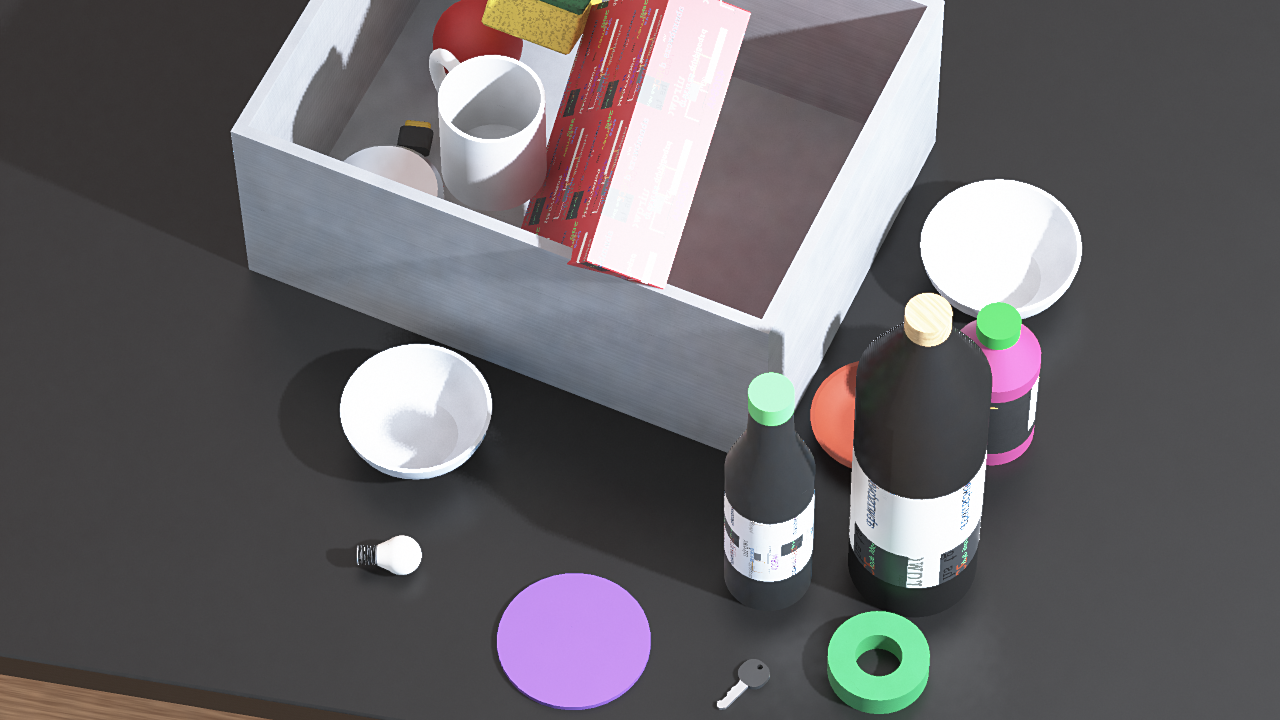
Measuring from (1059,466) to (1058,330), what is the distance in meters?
0.112

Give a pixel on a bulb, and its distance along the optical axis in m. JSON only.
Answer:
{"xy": [392, 555], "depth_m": 3.547}

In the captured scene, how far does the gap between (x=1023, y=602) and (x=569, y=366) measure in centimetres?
35.4

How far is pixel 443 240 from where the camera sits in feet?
11.653

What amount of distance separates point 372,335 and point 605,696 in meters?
0.335

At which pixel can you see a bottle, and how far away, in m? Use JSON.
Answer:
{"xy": [769, 502], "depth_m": 3.429}

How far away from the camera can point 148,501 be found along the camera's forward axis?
3600 mm

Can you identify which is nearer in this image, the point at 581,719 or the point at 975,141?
the point at 581,719

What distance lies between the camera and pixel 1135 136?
3.755 m

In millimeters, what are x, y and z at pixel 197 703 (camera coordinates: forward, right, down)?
(3540, -299, 232)

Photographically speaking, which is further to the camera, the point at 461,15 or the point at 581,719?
the point at 461,15

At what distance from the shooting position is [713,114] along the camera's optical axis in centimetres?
350.0

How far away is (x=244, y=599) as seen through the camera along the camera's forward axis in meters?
3.557

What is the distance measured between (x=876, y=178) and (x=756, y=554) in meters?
0.296

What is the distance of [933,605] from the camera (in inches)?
139.14

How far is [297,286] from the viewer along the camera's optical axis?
3.691m

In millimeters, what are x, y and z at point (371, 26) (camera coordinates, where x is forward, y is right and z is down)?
(3737, -192, -238)

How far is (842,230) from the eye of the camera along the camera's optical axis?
3.567 m
